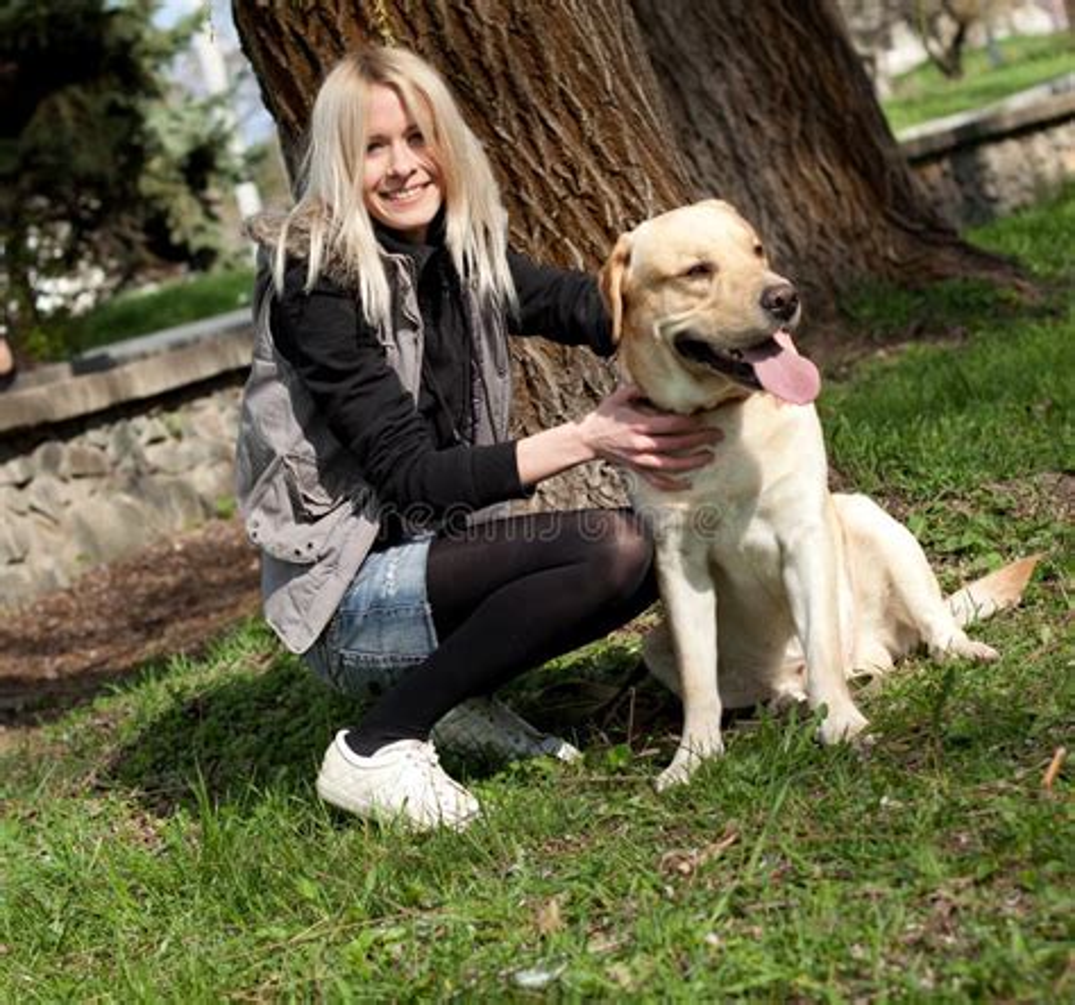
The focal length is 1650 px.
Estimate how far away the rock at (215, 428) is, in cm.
901.6
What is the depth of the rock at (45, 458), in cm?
812.5
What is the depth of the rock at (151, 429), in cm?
866.8
